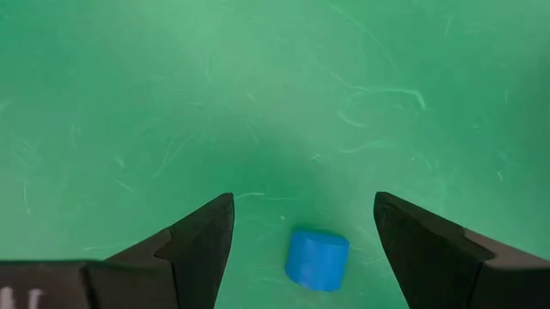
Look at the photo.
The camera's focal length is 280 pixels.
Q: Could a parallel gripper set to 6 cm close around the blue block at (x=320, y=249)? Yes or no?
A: Yes.
